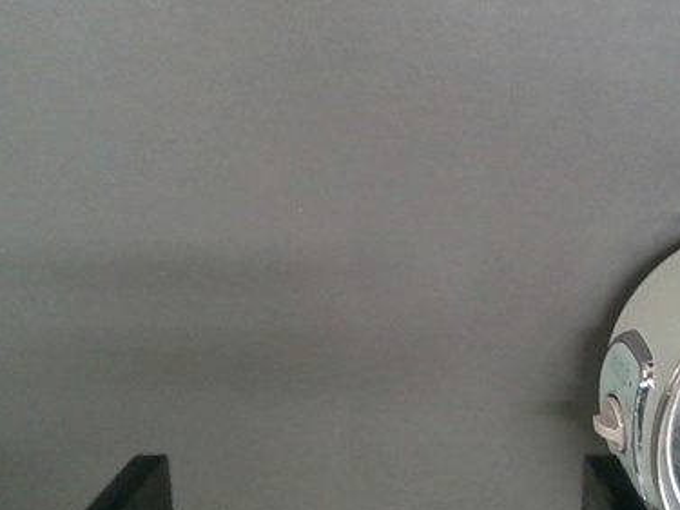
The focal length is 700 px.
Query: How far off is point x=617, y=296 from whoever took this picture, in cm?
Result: 54.8 centimeters
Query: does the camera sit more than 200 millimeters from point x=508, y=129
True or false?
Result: true
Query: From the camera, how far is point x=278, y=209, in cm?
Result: 55.8 centimeters
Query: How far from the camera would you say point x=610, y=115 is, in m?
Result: 0.515 meters
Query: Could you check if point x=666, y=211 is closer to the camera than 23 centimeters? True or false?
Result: false
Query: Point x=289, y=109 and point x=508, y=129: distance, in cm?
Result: 16.8 centimeters
